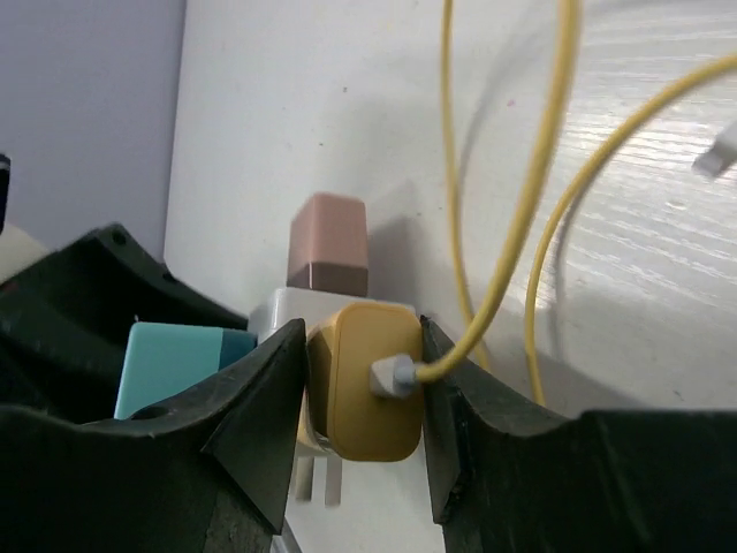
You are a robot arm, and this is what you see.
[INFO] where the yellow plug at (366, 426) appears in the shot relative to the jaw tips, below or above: below
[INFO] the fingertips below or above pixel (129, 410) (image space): above
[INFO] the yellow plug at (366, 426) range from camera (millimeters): 122
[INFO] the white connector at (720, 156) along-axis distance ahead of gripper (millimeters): 9
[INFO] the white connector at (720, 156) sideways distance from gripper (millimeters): 87 to the right
